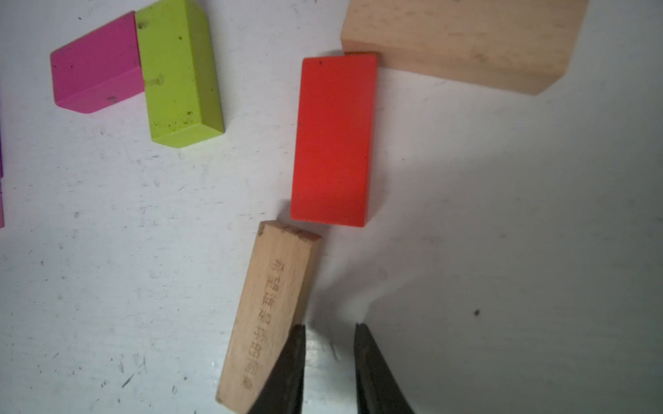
Prompt: Which sits further from the lens, the magenta block at (x=95, y=64) or the tilted wood bar at (x=269, y=312)?
Response: magenta block

Prompt: How wide is the red block at (x=333, y=139), for grasping purposes (millimeters)? No need to be exact. Just the number.
Response: 30

Prompt: I'd like to know the distance between the tilted wood bar at (x=269, y=312) and the magenta block at (x=95, y=64). I need it in millimeters. No need to be exact. Just the number.
Response: 147

